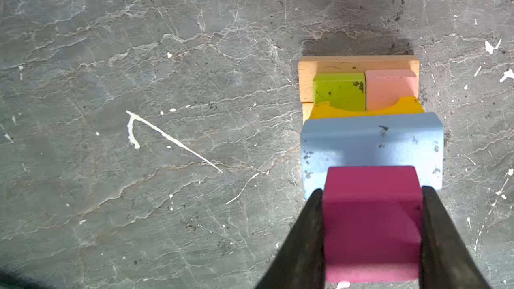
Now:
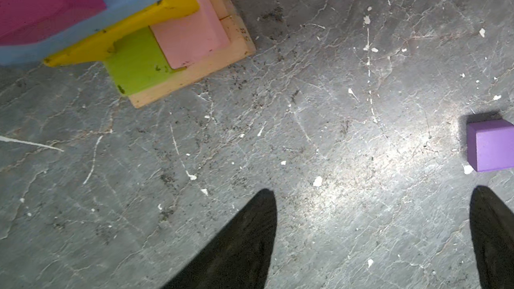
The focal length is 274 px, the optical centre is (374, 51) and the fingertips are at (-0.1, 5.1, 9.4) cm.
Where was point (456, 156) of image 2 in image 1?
out of view
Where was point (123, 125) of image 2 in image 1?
[279, 172]
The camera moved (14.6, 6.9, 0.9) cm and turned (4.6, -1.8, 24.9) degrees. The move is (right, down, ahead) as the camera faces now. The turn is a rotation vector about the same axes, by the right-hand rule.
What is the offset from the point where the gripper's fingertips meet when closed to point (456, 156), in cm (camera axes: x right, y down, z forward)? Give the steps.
In image 1: out of view, so can't triangulate
Depth by eye ≈ 20.6 cm
Right of the camera ≈ 6.2 cm
Down from the camera ≈ 7.4 cm
From the fingertips = (right, down, depth) - fingertips = (6.2, 7.4, 20.6) - (-0.1, 5.1, 9.4) = (6.3, 2.3, 11.2) cm
Between the fingers? no
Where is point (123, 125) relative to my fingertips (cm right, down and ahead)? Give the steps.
In image 1: (279, 172)
Lens distortion: small
With the camera's turn undone = (279, 172) rotated by (-4.6, 1.8, -24.9) degrees = (351, 226)
Disparity in x = 351 - 123 = 228 px
Pixels from centre = 351 - 374 = -23 px
Depth = (focal length × move right - pixels from centre × move ahead) / disparity = (274 × 14.6 - (-23) × 0.9) / 228 = (4000.4 - (-20.7)) / 228 = 4021.1 / 228 = 17.6 cm
Right of the camera ≈ -16.2 cm
Down from the camera ≈ 4.5 cm
From the fingertips = (right, down, depth) - fingertips = (-16.2, 4.5, 17.6) - (-0.1, 5.1, 9.4) = (-16.1, -0.6, 8.2) cm
Between the fingers? no
